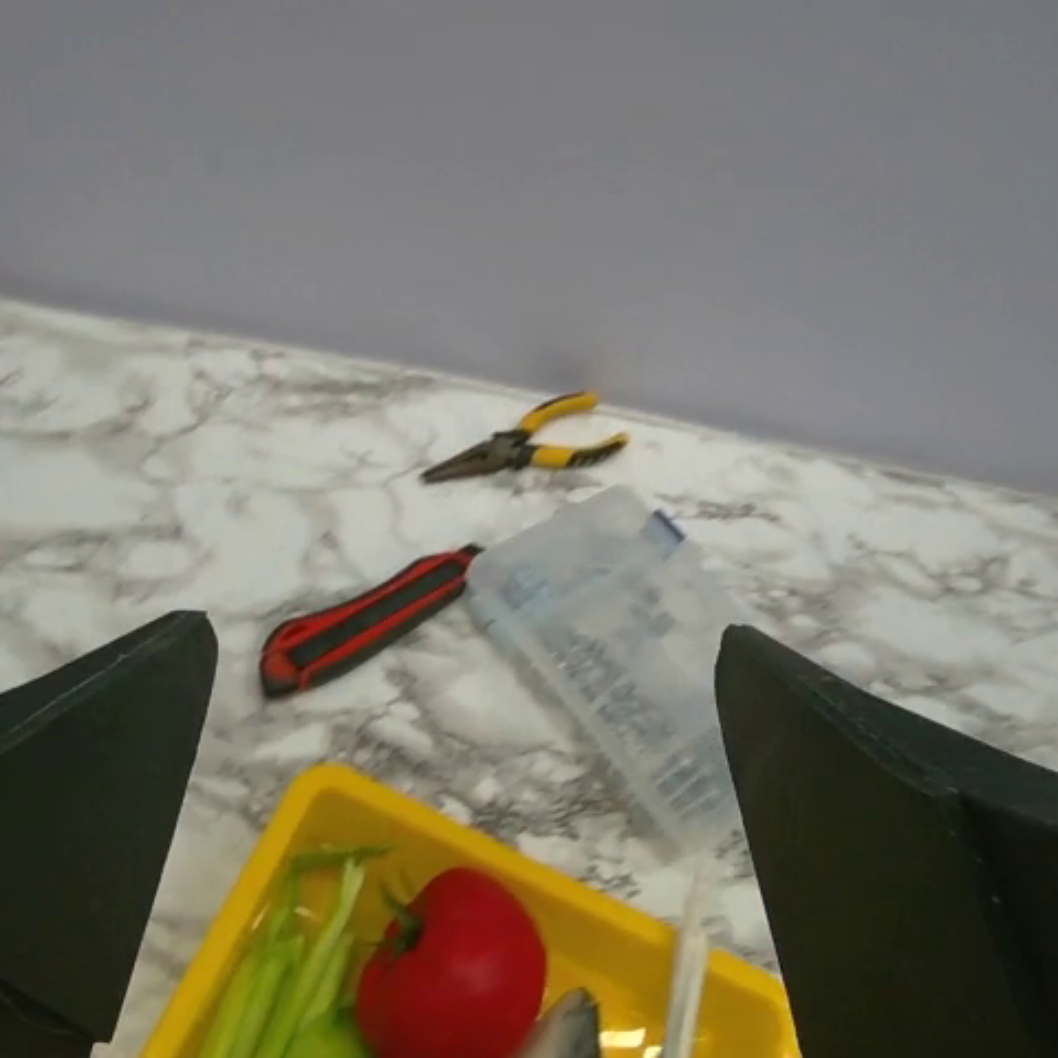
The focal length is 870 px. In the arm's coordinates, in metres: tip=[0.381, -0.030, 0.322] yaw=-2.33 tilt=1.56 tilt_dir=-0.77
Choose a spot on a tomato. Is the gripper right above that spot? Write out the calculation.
Tomato: pixel (448, 970)
Spot straight below the gripper: (296, 988)
Offset right in the picture ≈ 0.054 m
Offset up in the picture ≈ 0.000 m
Picture right, in the arm's axes = (cos(yaw), sin(yaw)) = (cos(-2.33), sin(-2.33)) = (-0.688, -0.725)
Picture up, in the arm's axes = (-sin(yaw), cos(yaw)) = (0.725, -0.688)
Move = offset right × picture right + offset up × picture up = 0.054 × (-0.688, -0.725) + 0.000 × (0.725, -0.688) = (-0.037, -0.039) m
Goal = tip + move = (0.381, -0.030) + (-0.037, -0.039) = (0.344, -0.069) m
Length of the move = √((-0.037)² + (-0.039)²) = 0.054 m
Lined up (within 0.02 m)? 0.054 ≥ 0.02, so no
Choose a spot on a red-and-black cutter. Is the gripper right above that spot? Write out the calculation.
Red-and-black cutter: pixel (366, 624)
Spot straight below the gripper: (296, 988)
Offset right in the picture ≈ 0.015 m
Offset up in the picture ≈ 0.188 m
Picture right, in the arm's axes = (cos(yaw), sin(yaw)) = (cos(-2.33), sin(-2.33)) = (-0.688, -0.725)
Picture up, in the arm's axes = (-sin(yaw), cos(yaw)) = (0.725, -0.688)
Move = offset right × picture right + offset up × picture up = 0.015 × (-0.688, -0.725) + 0.188 × (0.725, -0.688) = (0.126, -0.140) m
Goal = tip + move = (0.381, -0.030) + (0.126, -0.140) = (0.507, -0.170) m
Length of the move = √(0.126² + (-0.140)²) = 0.188 m
Lined up (within 0.02 m)? 0.188 ≥ 0.02, so no
